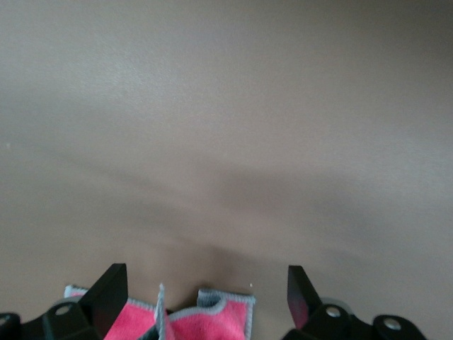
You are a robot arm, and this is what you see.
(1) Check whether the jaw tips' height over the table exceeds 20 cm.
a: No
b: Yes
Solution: a
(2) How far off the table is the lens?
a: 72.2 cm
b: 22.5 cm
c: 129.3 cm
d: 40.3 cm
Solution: b
